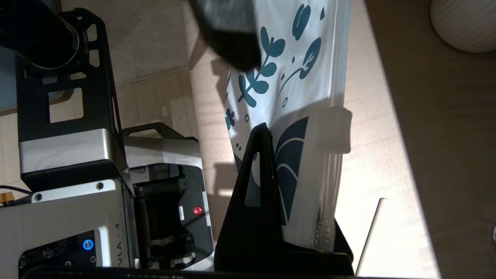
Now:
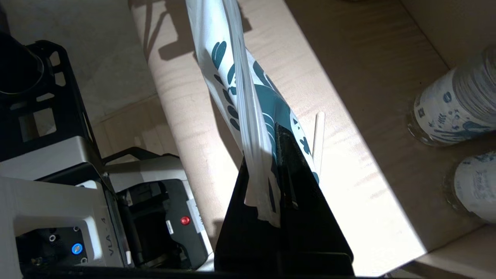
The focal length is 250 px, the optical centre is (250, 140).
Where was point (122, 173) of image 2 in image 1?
[144, 149]
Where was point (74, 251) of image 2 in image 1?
[85, 246]
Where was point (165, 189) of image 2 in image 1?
[183, 172]
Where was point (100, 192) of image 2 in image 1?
[119, 194]
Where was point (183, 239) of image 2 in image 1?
[192, 228]
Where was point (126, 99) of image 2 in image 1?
[160, 64]
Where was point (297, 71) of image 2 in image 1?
[368, 134]
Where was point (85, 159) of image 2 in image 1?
[108, 155]
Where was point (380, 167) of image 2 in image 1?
out of view
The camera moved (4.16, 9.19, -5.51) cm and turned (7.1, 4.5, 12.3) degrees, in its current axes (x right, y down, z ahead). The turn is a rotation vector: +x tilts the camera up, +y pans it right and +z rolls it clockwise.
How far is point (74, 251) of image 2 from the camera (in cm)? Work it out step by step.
Match in image 1: (85, 246)
Lens distortion: small
Corrected for the turn = (85, 246) rotated by (-7.1, -4.5, -12.3) degrees = (75, 333)
Disparity in y = 333 - 251 = 82 px
Pixels from centre = 333 - 140 = 193 px
Depth = (focal length * move down - pixels from centre * move ahead) / disparity = (250 * 9.19 - 193 * (-5.51)) / 82 = (2297.5 - (-1063.43)) / 82 = 3360.93 / 82 = 41.0 cm
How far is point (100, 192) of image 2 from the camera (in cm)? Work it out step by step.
Match in image 1: (119, 194)
Lens distortion: small
Corrected for the turn = (119, 194) rotated by (-7.1, -4.5, -12.3) degrees = (106, 262)
Disparity in y = 262 - 192 = 70 px
Pixels from centre = 262 - 140 = 122 px
Depth = (focal length * move down - pixels from centre * move ahead) / disparity = (250 * 9.19 - 122 * (-5.51)) / 70 = (2297.5 - (-672.22)) / 70 = 2969.72 / 70 = 42.4 cm
